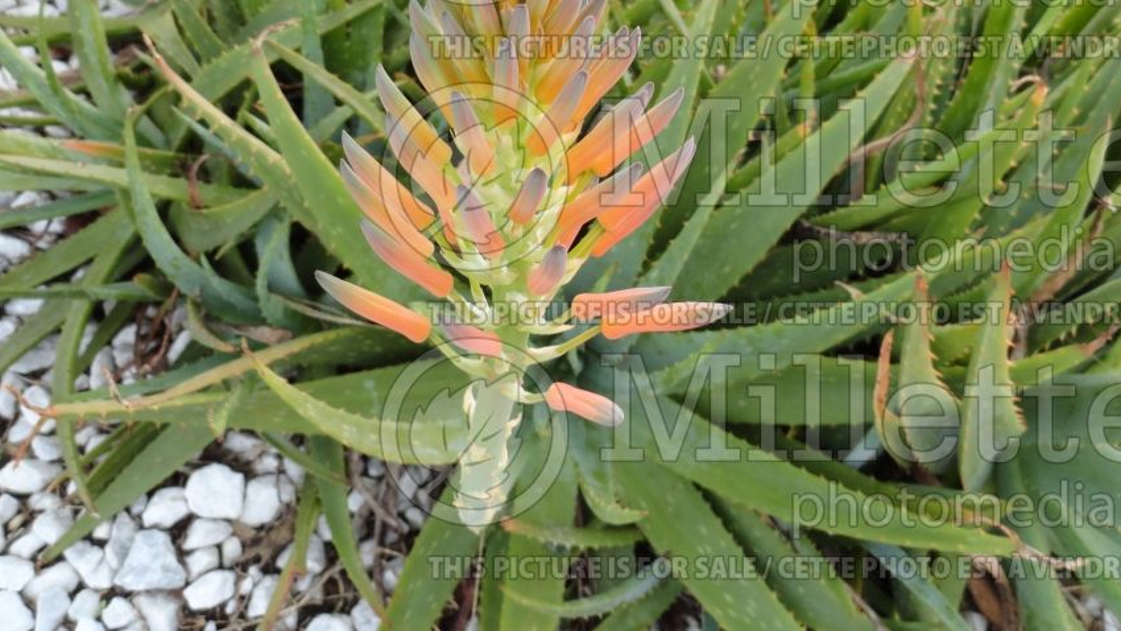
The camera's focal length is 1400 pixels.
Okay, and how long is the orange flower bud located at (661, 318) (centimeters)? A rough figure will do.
3

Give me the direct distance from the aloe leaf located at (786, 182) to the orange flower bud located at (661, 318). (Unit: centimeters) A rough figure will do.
20

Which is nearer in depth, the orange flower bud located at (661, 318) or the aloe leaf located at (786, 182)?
orange flower bud

